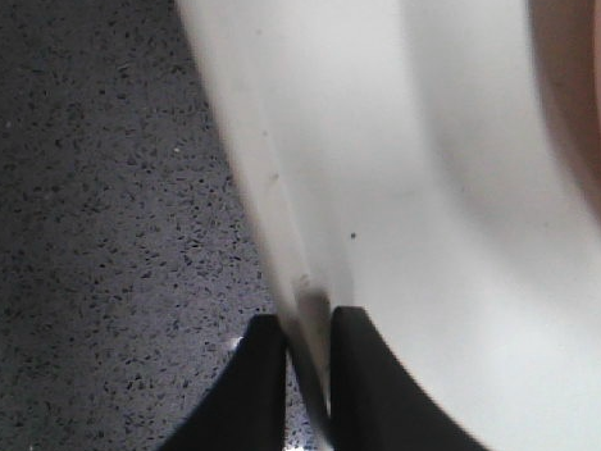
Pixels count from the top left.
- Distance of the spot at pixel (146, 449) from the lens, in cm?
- 25.7 cm
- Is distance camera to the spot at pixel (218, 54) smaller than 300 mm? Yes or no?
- yes
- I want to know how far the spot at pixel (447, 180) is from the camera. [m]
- 0.146 m
